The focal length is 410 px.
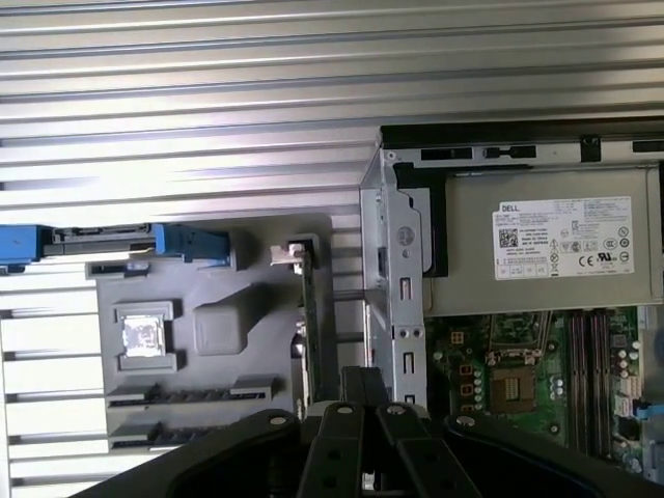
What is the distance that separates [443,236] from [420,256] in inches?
0.64

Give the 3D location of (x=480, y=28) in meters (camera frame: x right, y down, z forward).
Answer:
(0.136, -0.206, 0.373)

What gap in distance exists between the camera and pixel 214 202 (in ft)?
1.244

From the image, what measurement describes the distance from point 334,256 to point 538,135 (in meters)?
0.209

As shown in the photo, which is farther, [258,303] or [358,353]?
[358,353]

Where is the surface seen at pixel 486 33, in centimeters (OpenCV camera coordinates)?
(14.1, -20.2, 37.3)

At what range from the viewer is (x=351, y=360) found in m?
0.381

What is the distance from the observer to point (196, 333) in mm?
237

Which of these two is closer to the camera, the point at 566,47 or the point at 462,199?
the point at 462,199

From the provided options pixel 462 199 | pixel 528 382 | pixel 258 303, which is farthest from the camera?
pixel 528 382

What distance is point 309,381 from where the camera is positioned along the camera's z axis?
0.987 feet

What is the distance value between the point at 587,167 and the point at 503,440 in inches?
7.17

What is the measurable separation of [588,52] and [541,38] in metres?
0.045

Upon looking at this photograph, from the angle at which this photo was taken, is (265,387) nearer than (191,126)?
Yes

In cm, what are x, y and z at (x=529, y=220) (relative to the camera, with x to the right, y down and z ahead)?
(10.8, -1.8, 22.3)

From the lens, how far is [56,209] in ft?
1.247

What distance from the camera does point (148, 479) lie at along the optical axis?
3.12 inches

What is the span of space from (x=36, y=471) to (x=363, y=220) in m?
0.387

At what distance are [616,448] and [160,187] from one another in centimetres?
48.0

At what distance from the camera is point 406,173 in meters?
0.211

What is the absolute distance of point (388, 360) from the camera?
226 mm

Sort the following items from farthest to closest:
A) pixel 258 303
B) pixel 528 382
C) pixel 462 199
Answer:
pixel 528 382 > pixel 258 303 > pixel 462 199

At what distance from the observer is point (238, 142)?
1.241 ft
